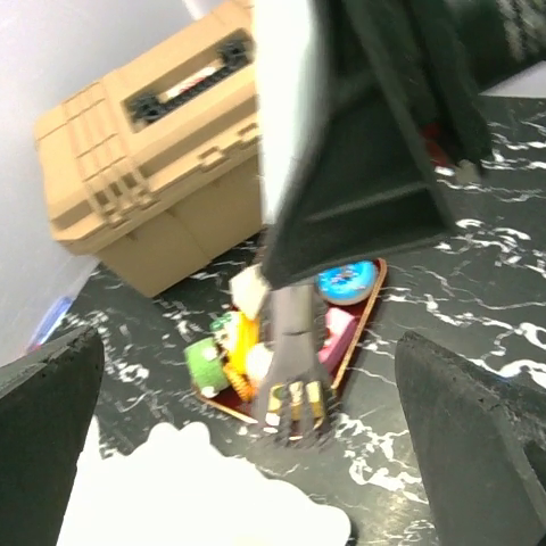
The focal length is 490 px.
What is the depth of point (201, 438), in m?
0.403
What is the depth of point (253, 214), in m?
0.648
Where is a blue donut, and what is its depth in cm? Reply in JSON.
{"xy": [346, 283], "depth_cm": 56.8}
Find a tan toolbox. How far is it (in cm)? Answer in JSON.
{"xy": [148, 141], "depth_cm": 52.5}
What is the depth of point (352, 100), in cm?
15.9
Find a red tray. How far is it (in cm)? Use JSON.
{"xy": [229, 403], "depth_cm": 55.7}
